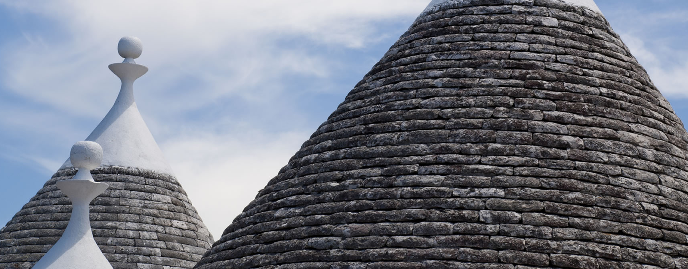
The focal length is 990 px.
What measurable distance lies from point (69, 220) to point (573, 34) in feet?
27.3

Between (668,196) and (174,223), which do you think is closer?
(668,196)

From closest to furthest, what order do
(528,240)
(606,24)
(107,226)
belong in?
(528,240)
(606,24)
(107,226)

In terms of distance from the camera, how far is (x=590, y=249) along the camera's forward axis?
8.09 metres

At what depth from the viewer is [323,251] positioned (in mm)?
8676

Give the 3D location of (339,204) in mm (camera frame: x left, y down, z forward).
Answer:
(42, 637, 8983)

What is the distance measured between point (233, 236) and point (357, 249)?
194 centimetres

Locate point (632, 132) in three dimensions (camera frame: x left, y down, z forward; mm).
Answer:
(-2691, -19, 9215)

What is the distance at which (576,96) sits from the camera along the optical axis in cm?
933

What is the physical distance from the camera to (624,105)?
9466 millimetres

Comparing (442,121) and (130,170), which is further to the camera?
(130,170)

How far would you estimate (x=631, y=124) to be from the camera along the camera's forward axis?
30.6 feet

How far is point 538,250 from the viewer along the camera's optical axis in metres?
8.04

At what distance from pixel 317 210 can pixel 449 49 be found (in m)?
2.25

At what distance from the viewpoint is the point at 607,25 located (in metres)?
10.8

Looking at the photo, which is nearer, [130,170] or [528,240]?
[528,240]

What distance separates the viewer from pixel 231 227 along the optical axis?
1030 cm

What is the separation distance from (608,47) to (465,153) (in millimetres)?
2463

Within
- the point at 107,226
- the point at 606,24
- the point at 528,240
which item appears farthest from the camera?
the point at 107,226

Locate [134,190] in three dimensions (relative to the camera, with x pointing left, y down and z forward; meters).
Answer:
(3.31, 0.88, 15.55)

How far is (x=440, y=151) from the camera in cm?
890

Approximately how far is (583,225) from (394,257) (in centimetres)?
161

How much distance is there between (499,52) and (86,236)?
6049 millimetres
